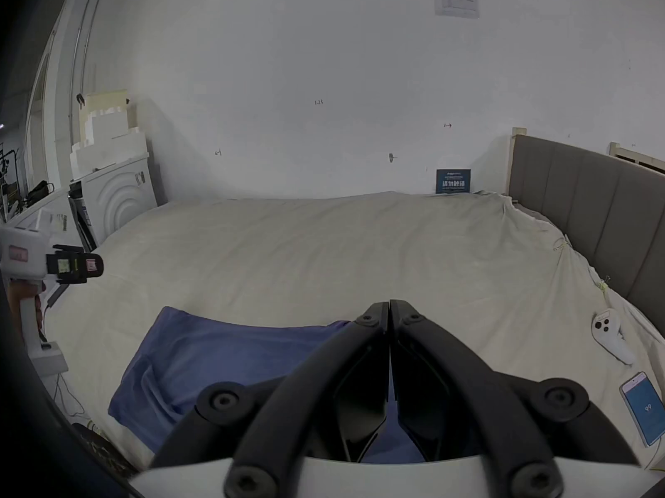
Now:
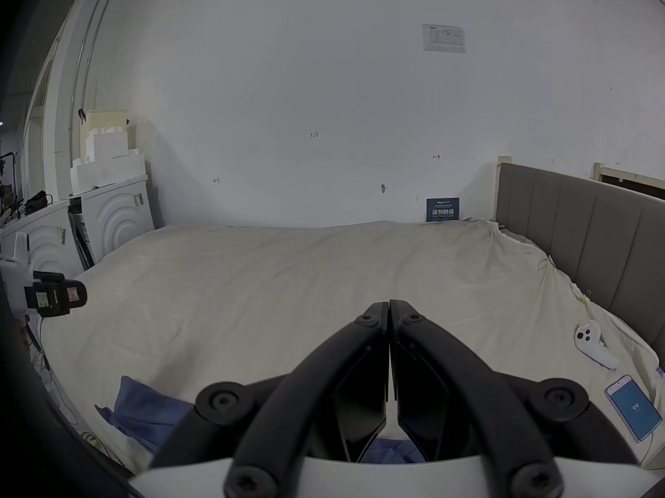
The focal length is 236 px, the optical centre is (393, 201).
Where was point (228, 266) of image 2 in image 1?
[228, 240]
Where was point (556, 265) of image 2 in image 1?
[573, 245]
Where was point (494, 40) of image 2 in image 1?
[509, 7]
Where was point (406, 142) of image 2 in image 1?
[415, 110]
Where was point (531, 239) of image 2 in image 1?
[547, 215]
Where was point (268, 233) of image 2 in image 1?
[271, 206]
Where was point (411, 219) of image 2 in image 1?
[419, 190]
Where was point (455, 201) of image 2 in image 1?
[467, 172]
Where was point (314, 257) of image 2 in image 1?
[317, 229]
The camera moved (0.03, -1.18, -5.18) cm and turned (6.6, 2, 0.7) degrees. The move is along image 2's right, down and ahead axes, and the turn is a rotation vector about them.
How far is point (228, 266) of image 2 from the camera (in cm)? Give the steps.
Match in image 1: (228, 240)
Lens distortion: too large to triangulate
Estimated depth ~ 68.8 cm
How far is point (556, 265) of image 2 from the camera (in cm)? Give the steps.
Match in image 1: (573, 245)
Lens distortion: too large to triangulate
Estimated depth ~ 62.7 cm
